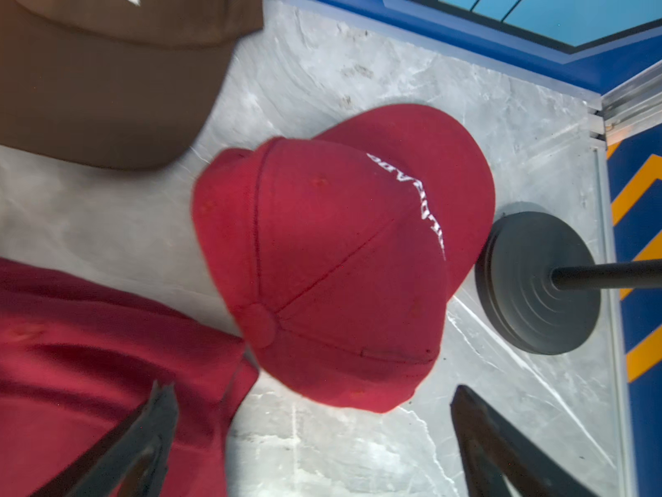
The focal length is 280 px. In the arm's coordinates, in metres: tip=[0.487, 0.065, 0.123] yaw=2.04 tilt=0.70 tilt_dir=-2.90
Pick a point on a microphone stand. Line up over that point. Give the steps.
Microphone stand: pixel (535, 284)
Where the gripper would land: (304, 383)
Error right in the image ≈ 0.201 m
Error up in the image ≈ 0.049 m
Image right, in the arm's axes = (cos(yaw), sin(yaw)) = (cos(2.04), sin(2.04)) = (-0.452, 0.892)
Image up, in the arm's axes = (-sin(yaw), cos(yaw)) = (-0.892, -0.452)
Move = error right * image right + error up * image up = 0.201 * (-0.452, 0.892) + 0.049 * (-0.892, -0.452) = (-0.135, 0.157) m
Target = tip + move = (0.487, 0.065) + (-0.135, 0.157) = (0.352, 0.222) m
Length of the move = sqrt((-0.135)^2 + 0.157^2) = 0.207 m
Lined up already (within 0.02 m)? 0.207 >= 0.02, so no
